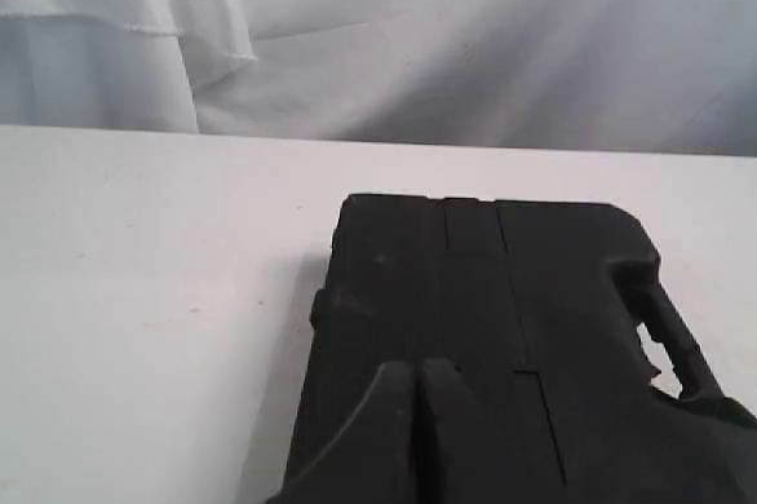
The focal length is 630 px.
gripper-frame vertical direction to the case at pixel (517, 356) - Down
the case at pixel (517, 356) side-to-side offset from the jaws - Right by 0.050 m
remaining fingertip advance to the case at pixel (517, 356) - 0.174 m
